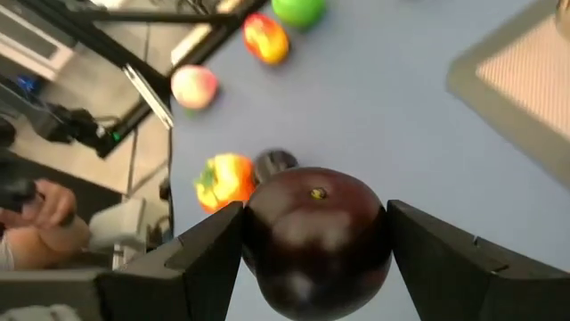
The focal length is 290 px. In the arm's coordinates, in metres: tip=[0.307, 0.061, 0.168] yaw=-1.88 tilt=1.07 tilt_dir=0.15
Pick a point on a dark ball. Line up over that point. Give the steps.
Dark ball: pixel (317, 234)
Going straight down, the gripper lands at: (314, 210)
Error right in the picture ~ 0.008 m
Error up in the picture ~ -0.013 m
Picture right, in the arm's axes = (cos(yaw), sin(yaw)) = (cos(-1.88), sin(-1.88)) = (-0.304, -0.953)
Picture up, in the arm's axes = (-sin(yaw), cos(yaw)) = (0.953, -0.304)
Move = error right * picture right + error up * picture up = 0.008 * (-0.304, -0.953) + (-0.013) * (0.953, -0.304) = (-0.015, -0.004) m
Target = tip + move = (0.307, 0.061) + (-0.015, -0.004) = (0.292, 0.057) m
Length of the move = sqrt((-0.015)**2 + (-0.004)**2) = 0.016 m
Lined up before moving (within 0.02 m)? 0.016 < 0.02, so yes
